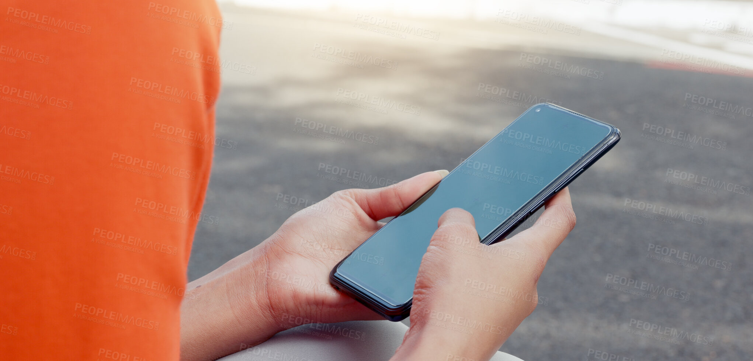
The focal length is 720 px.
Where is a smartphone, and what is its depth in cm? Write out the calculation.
Location: (479, 194)
Edges: (343, 291), (594, 119)
Span in pixels = √((594 − 343)² + (291 − 119)²) = 304 px
True span ≈ 15.8 cm
Depth = focal length × true span ÷ span in pixels = 720 × 15.8 ÷ 304 = 37.4 cm
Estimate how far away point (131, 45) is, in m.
0.22
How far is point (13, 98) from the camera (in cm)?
21.4
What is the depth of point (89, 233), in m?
0.22
